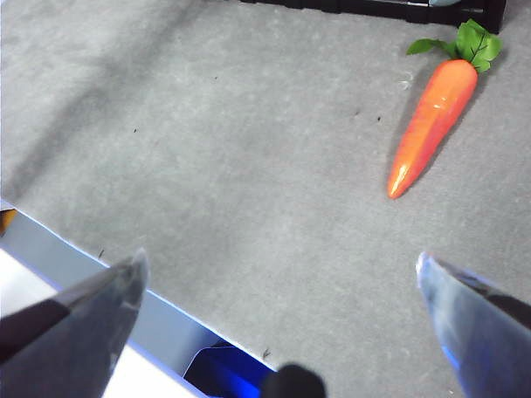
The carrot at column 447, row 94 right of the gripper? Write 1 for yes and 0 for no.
1
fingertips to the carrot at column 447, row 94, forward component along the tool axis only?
Still 9.5 inches.
